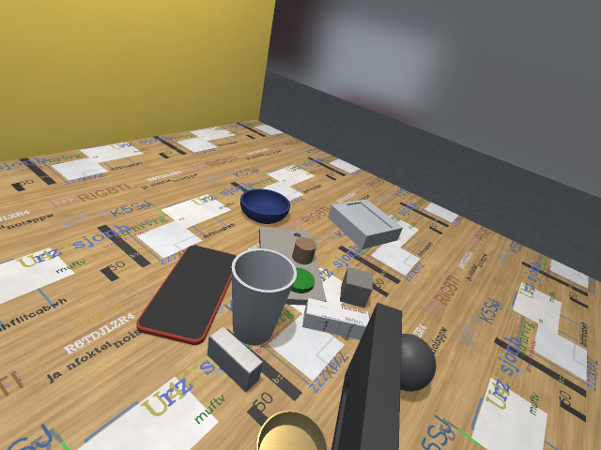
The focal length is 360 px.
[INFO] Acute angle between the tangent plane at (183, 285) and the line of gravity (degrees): 90°
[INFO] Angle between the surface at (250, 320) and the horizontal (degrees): 84°
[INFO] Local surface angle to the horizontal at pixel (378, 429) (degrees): 0°
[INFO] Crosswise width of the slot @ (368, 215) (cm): 3.7 centimeters
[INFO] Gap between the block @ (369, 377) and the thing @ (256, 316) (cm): 7.9 centimeters
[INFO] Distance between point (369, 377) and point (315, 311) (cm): 16.1 centimeters
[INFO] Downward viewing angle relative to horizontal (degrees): 32°
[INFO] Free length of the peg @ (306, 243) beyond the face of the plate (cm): 2.6 centimeters
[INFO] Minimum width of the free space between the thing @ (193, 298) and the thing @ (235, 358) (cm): 1.5 centimeters
